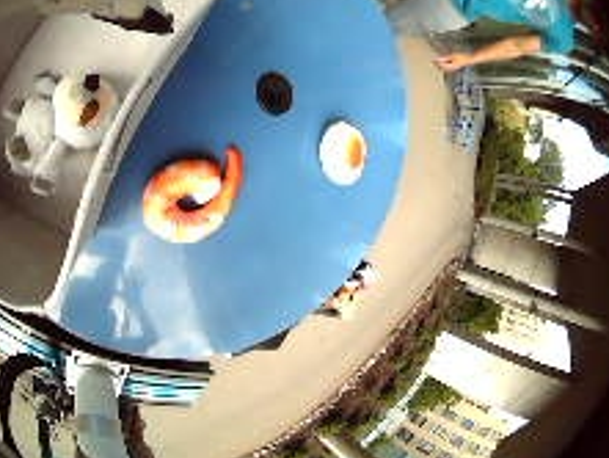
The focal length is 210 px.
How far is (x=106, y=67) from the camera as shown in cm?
12.0

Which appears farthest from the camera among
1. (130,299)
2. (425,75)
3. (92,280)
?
(425,75)

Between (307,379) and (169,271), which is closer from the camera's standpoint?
(169,271)

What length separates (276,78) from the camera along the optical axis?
0.917 ft

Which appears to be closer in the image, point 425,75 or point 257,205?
point 257,205

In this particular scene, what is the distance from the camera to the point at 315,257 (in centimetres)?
49.5

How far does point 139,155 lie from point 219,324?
33.5cm

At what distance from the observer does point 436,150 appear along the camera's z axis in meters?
2.809

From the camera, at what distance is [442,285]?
5234 millimetres

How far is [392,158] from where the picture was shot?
0.599 m

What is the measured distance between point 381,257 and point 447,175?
2.327 m

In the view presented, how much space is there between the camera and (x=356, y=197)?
0.528 metres

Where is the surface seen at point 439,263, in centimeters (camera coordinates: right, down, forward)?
(325.8, 91.4, 459.6)

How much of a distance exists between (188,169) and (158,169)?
0.176ft

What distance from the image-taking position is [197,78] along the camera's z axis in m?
0.210

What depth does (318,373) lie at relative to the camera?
2.632m

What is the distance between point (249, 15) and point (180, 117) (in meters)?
0.214

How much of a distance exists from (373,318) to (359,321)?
0.439m

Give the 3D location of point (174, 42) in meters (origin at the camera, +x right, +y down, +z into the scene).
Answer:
(-0.083, -0.122, 0.083)

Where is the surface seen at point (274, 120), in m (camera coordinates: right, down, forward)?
(-0.048, -0.181, 0.311)

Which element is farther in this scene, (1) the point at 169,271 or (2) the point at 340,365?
(2) the point at 340,365

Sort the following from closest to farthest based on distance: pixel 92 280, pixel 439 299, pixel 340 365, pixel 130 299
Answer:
pixel 92 280
pixel 130 299
pixel 340 365
pixel 439 299

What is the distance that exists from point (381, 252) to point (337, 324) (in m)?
0.962
